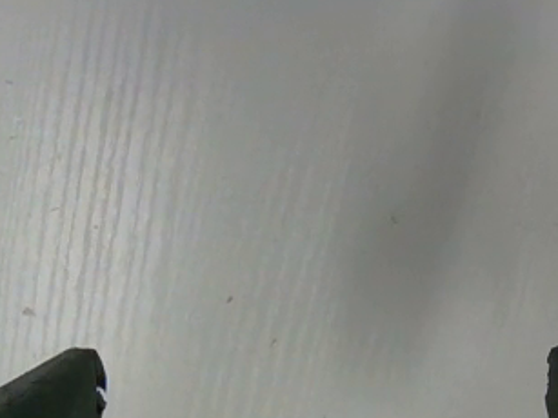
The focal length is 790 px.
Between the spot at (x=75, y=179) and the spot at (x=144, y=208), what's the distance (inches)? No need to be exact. 1 inch
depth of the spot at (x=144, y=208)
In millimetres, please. 263 millimetres
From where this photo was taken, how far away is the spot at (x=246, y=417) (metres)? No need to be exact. 0.27 metres
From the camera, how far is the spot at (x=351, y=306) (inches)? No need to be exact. 10 inches
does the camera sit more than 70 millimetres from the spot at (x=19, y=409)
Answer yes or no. yes
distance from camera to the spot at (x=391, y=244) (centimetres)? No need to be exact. 25 centimetres
